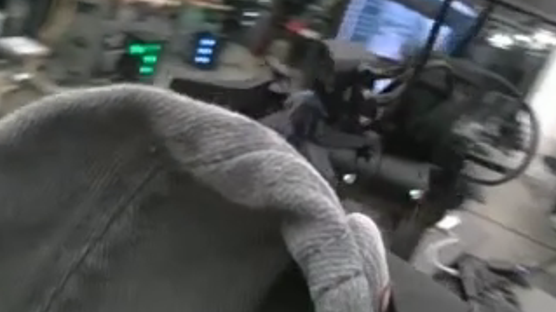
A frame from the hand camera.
Pixel (424,157) — depth? Roughly is fine.
~17 inches
Pixel (183,47): how much farther than pixel (321,61)? Roughly is fine.
~234 inches
What's the distance to pixel (354,77) from the camera position? Roughly is fine.
~16 inches
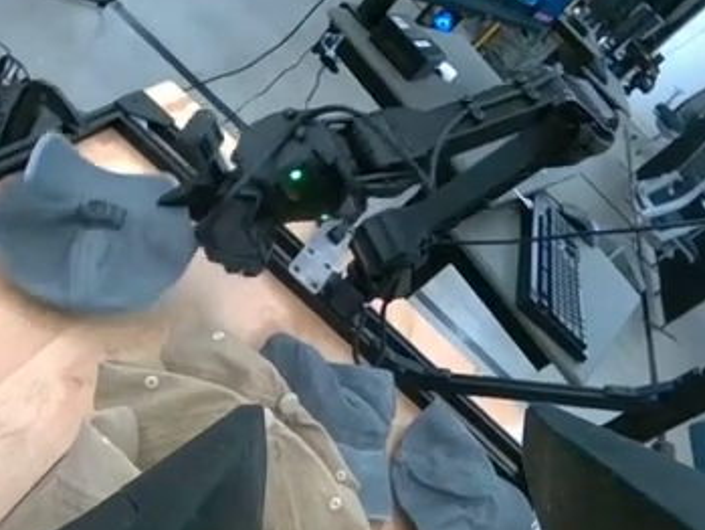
Pixel (477,205) — depth? Roughly is fine.
~30 inches
Pixel (413,245): how much farther than pixel (63,306)? Roughly is fine.
~7 inches
What's the distance to pixel (289,17) from the camera position? Roughly is fine.
~156 inches
